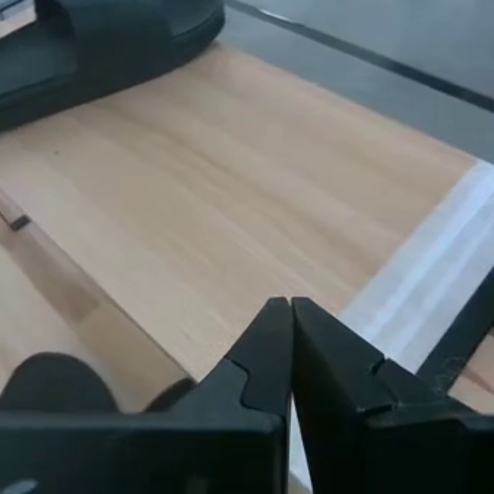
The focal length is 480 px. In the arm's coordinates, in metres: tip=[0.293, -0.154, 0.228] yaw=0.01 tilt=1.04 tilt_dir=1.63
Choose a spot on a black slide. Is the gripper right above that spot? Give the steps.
Black slide: pixel (117, 31)
Going straight down, the gripper lands at: (291, 439)
Error right in the picture ~ -0.100 m
Error up in the picture ~ 0.242 m
Picture right, in the arm's axes = (cos(yaw), sin(yaw)) = (cos(0.01), sin(0.01)) = (1.000, 0.010)
Picture up, in the arm's axes = (-sin(yaw), cos(yaw)) = (-0.010, 1.000)
Move = error right * picture right + error up * picture up = -0.100 * (1.000, 0.010) + 0.242 * (-0.010, 1.000) = (-0.102, 0.241) m
Target = tip + move = (0.293, -0.154) + (-0.102, 0.241) = (0.191, 0.087) m
Length of the move = sqrt((-0.102)**2 + 0.241**2) = 0.262 m
Lined up (within 0.02 m)? 0.262 >= 0.02, so no
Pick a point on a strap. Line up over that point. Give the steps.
Strap: pixel (101, 5)
Going straight down, the gripper lands at: (291, 439)
Error right in the picture ~ -0.109 m
Error up in the picture ~ 0.254 m
Picture right, in the arm's axes = (cos(yaw), sin(yaw)) = (cos(0.01), sin(0.01)) = (1.000, 0.010)
Picture up, in the arm's axes = (-sin(yaw), cos(yaw)) = (-0.010, 1.000)
Move = error right * picture right + error up * picture up = -0.109 * (1.000, 0.010) + 0.254 * (-0.010, 1.000) = (-0.112, 0.253) m
Target = tip + move = (0.293, -0.154) + (-0.112, 0.253) = (0.181, 0.099) m
Length of the move = sqrt((-0.112)**2 + 0.253**2) = 0.277 m
Lined up already (within 0.02 m)? 0.277 >= 0.02, so no
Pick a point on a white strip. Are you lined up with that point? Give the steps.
White strip: pixel (399, 313)
Going straight down, the gripper lands at: (291, 439)
Error right in the picture ~ 0.051 m
Error up in the picture ~ 0.053 m
Picture right, in the arm's axes = (cos(yaw), sin(yaw)) = (cos(0.01), sin(0.01)) = (1.000, 0.010)
Picture up, in the arm's axes = (-sin(yaw), cos(yaw)) = (-0.010, 1.000)
Move = error right * picture right + error up * picture up = 0.051 * (1.000, 0.010) + 0.053 * (-0.010, 1.000) = (0.050, 0.054) m
Target = tip + move = (0.293, -0.154) + (0.050, 0.054) = (0.343, -0.100) m
Length of the move = sqrt(0.050**2 + 0.054**2) = 0.074 m
Lined up (within 0.02 m)? 0.074 >= 0.02, so no
